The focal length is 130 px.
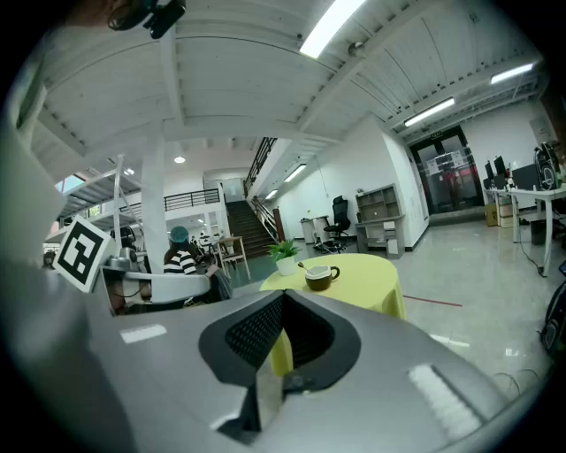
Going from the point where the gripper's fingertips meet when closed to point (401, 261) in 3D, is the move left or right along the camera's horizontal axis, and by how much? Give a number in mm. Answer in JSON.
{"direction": "right", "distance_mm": 1902}

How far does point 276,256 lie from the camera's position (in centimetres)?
61.1

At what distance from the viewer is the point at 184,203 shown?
6.229 metres

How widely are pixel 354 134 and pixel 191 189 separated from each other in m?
7.698

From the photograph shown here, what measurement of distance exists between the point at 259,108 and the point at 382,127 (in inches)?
96.66

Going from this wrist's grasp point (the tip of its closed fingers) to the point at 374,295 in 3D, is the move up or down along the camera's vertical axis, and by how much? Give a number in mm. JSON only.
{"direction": "down", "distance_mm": 165}

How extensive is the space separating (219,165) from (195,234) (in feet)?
13.395

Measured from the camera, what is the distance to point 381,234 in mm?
2318

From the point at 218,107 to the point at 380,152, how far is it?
9.524ft

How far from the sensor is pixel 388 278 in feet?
1.271

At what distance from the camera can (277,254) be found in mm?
630

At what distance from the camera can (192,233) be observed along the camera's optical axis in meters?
6.615

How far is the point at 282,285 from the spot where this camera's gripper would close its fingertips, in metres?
0.516

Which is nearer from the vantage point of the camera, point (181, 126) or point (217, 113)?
point (181, 126)

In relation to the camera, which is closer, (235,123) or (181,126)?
(181,126)

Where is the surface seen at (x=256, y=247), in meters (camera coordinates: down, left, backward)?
(0.739, 0.888, -4.101)

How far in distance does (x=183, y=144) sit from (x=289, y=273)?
7.585 metres

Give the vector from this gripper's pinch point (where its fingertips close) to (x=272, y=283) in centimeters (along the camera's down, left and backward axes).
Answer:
(23.8, 5.3, -50.7)

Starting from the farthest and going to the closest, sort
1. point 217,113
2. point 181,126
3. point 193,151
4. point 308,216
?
point 193,151, point 308,216, point 217,113, point 181,126

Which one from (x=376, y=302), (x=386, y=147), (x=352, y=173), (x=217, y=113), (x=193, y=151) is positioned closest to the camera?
(x=376, y=302)

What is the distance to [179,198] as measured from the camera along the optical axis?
604.9 cm

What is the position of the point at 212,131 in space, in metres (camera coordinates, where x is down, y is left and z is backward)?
(-1.432, 1.121, -1.669)

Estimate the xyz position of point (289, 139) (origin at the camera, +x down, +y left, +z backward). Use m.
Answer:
(-1.762, -0.094, -2.504)

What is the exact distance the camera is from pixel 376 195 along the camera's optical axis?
233.2 centimetres

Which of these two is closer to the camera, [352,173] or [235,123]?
[235,123]

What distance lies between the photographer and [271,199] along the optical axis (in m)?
5.933

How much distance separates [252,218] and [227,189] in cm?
303.7
